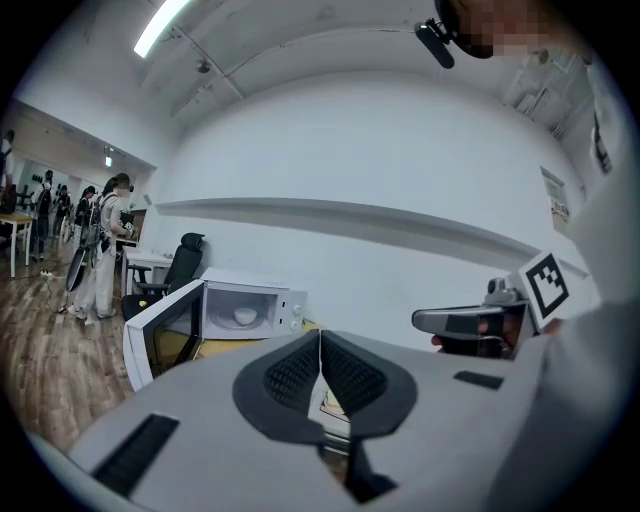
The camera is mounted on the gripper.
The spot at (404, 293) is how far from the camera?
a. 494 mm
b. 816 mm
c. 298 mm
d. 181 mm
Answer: b
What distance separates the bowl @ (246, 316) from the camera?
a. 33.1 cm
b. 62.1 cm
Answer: b
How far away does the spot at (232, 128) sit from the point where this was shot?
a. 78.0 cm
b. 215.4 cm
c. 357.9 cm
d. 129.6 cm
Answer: d
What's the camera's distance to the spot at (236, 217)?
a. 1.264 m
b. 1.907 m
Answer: a
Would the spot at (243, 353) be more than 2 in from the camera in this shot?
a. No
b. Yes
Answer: b
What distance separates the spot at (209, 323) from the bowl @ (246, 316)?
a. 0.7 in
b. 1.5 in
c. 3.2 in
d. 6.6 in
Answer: d
